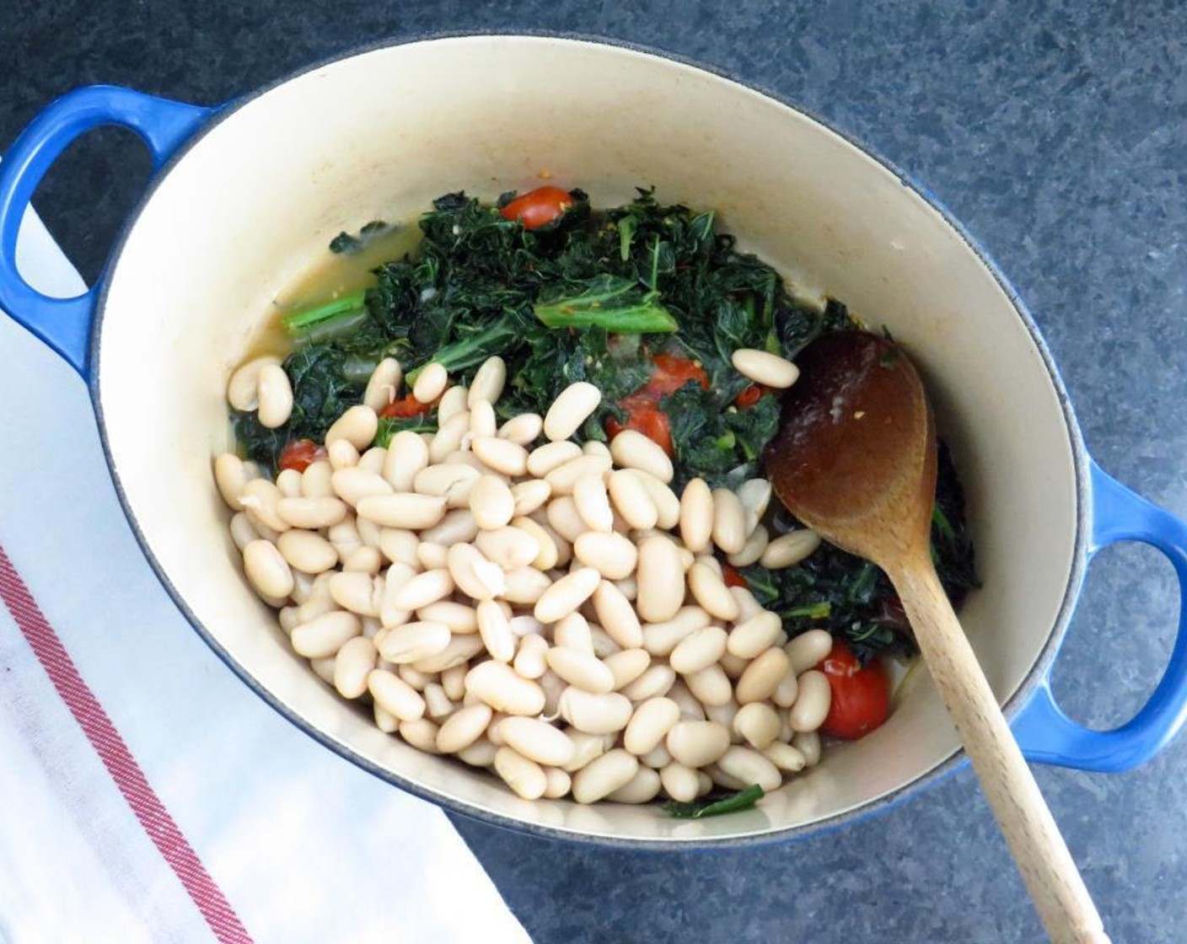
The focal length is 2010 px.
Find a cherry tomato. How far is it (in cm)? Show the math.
Pixel: (854, 694)
Edge pixels: (844, 642), (860, 737)
Span in the image = √((860 − 844)² + (737 − 642)²) = 96 px
Physical span ≈ 2.7 cm
Distance = focal length × physical span ÷ span in the image = 2010 × 2.7 ÷ 96 = 56.5 cm
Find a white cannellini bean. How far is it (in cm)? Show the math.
Pixel: (659, 580)
Edge pixels: (659, 537), (659, 621)
Span in the image = 621 − 537 = 84 px
Physical span ≈ 2.3 cm
Distance = focal length × physical span ÷ span in the image = 2010 × 2.3 ÷ 84 = 55.0 cm
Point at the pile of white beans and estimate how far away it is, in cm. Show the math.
Pixel: (532, 592)
Edge pixels: (218, 459), (826, 711)
Span in the image = √((826 − 218)² + (711 − 459)²) = 658 px
Physical span ≈ 18.1 cm
Distance = focal length × physical span ÷ span in the image = 2010 × 18.1 ÷ 658 = 55.3 cm
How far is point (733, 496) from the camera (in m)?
0.575
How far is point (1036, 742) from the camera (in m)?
0.511
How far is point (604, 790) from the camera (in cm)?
54.4
